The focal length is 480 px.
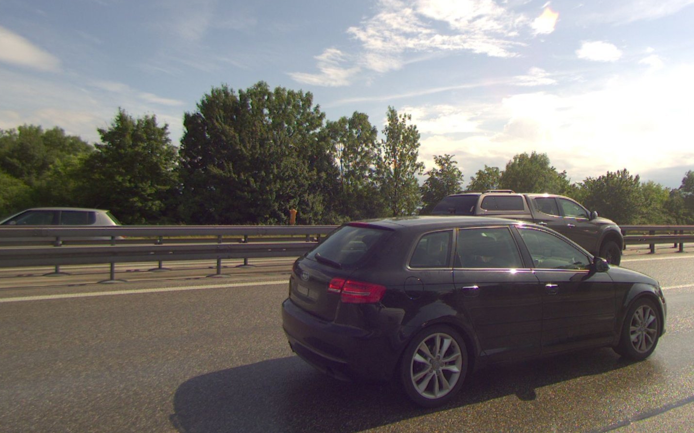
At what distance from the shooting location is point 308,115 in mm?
38406

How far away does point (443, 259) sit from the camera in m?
4.64

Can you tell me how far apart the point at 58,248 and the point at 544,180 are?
47.3m

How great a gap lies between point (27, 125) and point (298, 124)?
37.8 meters

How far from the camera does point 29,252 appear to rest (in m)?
8.92

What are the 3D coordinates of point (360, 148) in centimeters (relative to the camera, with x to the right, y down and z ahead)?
(122, -560, 4070)

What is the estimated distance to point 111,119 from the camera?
3397 centimetres

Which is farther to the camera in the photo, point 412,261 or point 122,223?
point 122,223

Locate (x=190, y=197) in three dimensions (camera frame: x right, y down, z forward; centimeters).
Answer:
(-1071, -124, 3385)

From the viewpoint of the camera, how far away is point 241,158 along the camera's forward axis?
34084mm

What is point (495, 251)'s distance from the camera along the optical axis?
395 centimetres

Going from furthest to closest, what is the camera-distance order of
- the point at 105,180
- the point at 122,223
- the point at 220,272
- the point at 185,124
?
the point at 185,124 → the point at 105,180 → the point at 122,223 → the point at 220,272

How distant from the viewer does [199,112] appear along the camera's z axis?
41.0 m

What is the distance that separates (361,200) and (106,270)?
32.9 m

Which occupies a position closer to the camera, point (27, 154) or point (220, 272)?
point (220, 272)

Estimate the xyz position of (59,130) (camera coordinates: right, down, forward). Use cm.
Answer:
(-3660, -1060, 6438)

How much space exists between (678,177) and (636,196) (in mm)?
23549

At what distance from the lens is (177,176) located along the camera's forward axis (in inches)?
1345

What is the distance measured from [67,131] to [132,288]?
6504 centimetres

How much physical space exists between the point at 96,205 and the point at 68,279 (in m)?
28.0

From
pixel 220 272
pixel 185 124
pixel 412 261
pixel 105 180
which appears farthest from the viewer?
pixel 185 124

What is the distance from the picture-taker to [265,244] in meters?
10.7

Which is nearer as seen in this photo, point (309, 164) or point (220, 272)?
point (220, 272)
